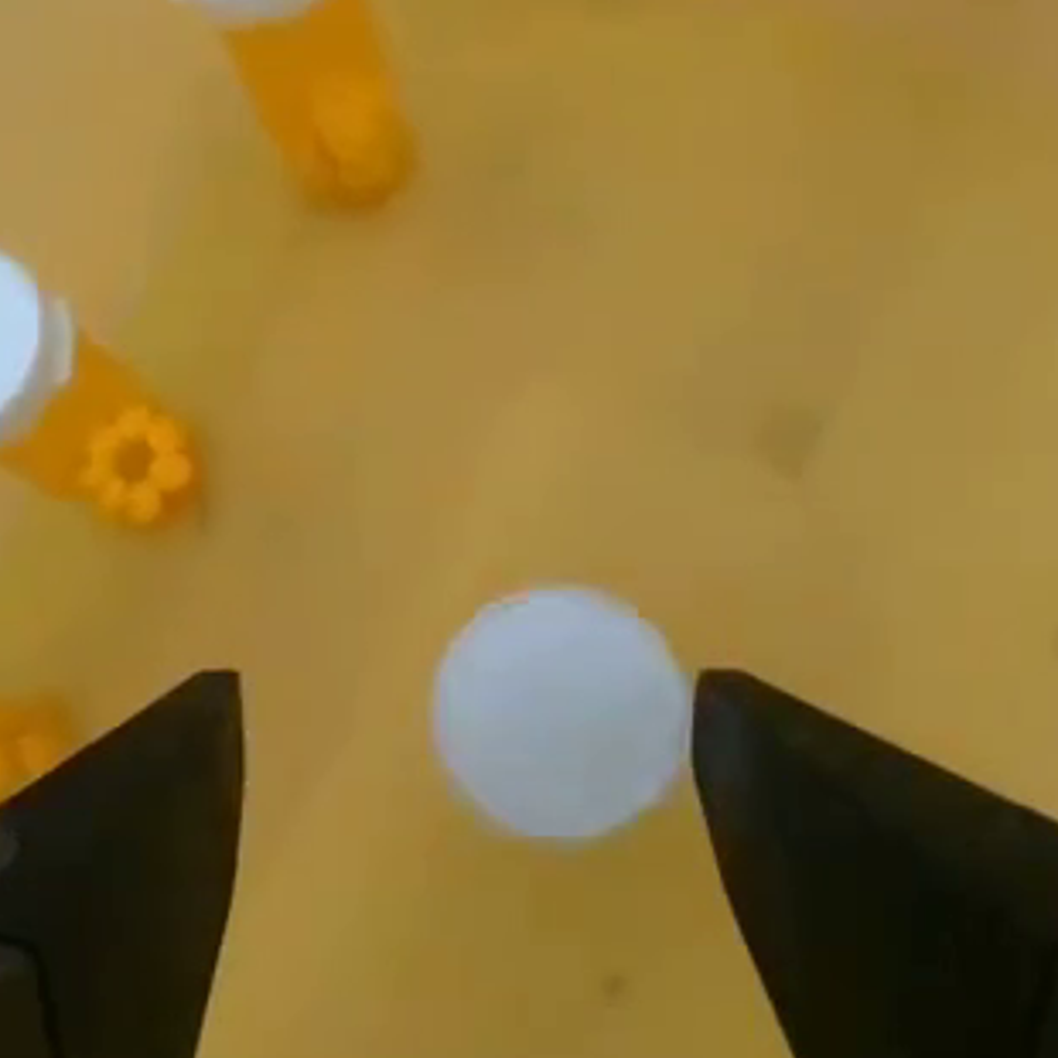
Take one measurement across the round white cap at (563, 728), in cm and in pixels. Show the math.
Physical size ≈ 2.5 cm
Edges: (563, 588), (563, 837)
Size in the image = 837 - 588 = 249 px
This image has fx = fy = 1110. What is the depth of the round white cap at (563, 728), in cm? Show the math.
Depth = focal length · physical size / size in the image = 1110 · 2.5 / 249 = 11.1 cm
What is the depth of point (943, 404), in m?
0.173
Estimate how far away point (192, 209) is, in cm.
20.7
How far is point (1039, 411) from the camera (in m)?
0.171
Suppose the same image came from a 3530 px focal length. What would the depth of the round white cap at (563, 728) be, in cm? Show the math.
Depth = focal length · physical size / size in the image = 3530 · 2.5 / 249 = 35.4 cm
